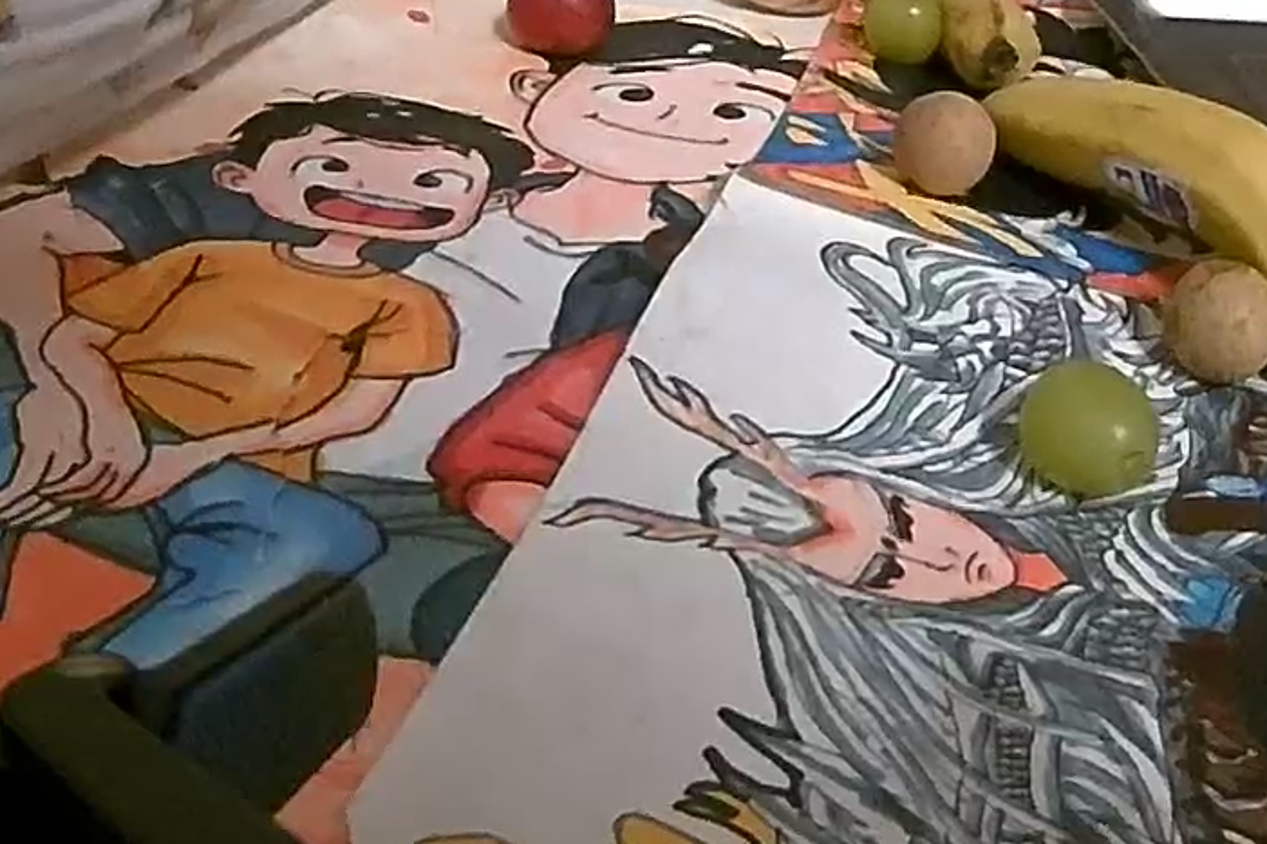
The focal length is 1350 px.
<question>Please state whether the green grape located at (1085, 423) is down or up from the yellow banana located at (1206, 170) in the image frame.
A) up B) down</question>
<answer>B</answer>
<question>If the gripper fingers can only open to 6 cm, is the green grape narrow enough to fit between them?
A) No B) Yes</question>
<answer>B</answer>
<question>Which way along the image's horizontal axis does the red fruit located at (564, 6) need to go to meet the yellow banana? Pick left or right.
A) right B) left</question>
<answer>A</answer>
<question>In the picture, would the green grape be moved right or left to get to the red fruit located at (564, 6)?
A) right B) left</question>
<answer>B</answer>
